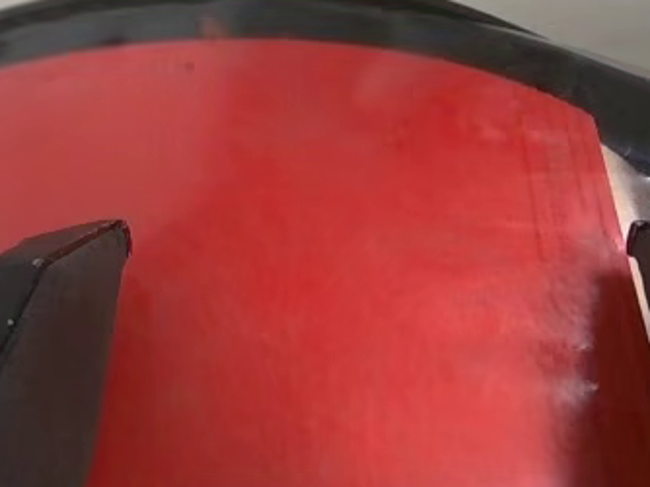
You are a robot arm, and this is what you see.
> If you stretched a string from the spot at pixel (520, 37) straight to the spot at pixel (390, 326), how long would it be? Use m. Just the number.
0.064
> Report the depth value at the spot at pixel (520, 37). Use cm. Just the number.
13.9
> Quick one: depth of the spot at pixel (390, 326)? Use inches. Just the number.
4.2
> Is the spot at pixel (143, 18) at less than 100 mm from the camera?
Nope
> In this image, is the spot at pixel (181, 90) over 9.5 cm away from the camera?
Yep
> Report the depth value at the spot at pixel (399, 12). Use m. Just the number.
0.148
